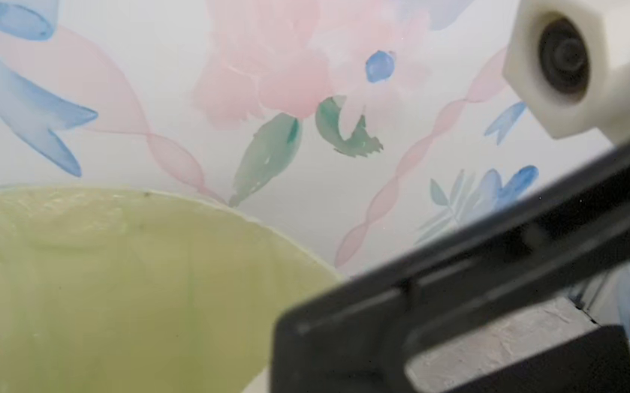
- the spot at (79, 52) range from camera: 33.6 centimeters
- the spot at (315, 229) camera depth: 50.4 centimeters
- Distance (the spot at (47, 247), the spot at (509, 11)): 42.7 centimeters
